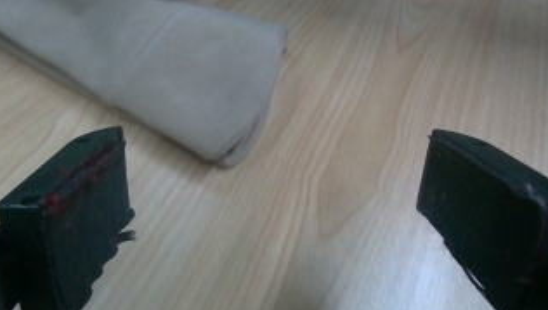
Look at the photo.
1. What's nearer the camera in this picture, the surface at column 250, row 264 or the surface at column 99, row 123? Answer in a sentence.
Comparing the surface at column 250, row 264 and the surface at column 99, row 123, the smaller distance from the camera belongs to the surface at column 250, row 264.
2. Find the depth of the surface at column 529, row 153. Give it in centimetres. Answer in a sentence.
Relative to the camera, the surface at column 529, row 153 sits at a depth of 18.6 centimetres.
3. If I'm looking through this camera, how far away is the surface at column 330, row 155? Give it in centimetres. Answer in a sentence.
From the lens, the surface at column 330, row 155 is about 17.4 centimetres away.
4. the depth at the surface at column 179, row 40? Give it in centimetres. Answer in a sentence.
Looking through the camera, the surface at column 179, row 40 is about 16.6 centimetres away.
